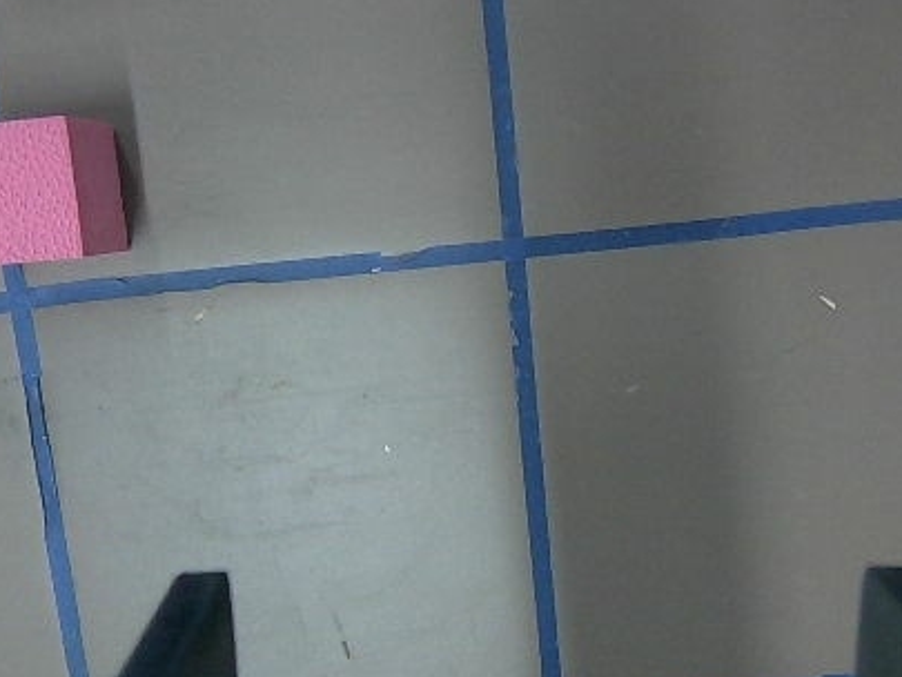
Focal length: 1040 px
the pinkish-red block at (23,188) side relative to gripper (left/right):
left
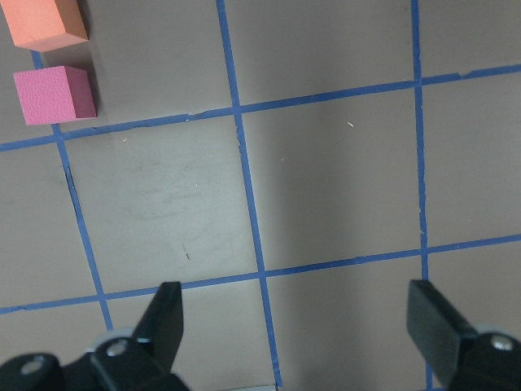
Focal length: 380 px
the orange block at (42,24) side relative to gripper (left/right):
left
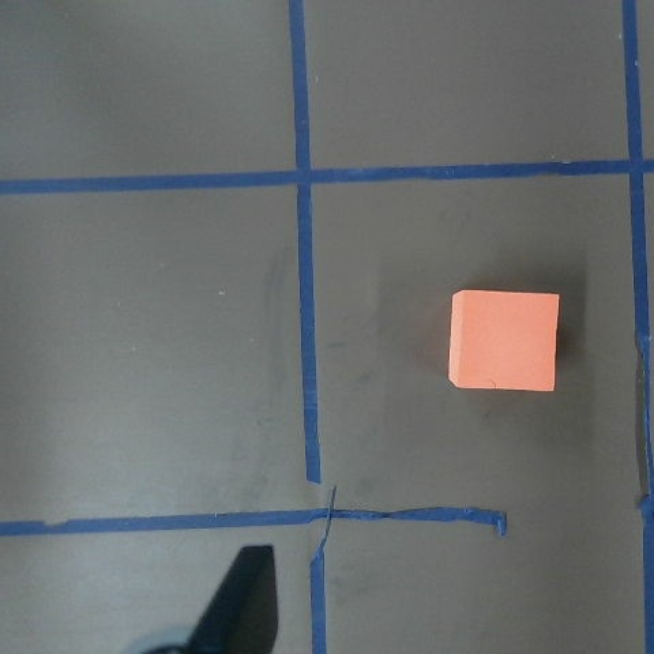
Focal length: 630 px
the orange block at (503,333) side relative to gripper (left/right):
right
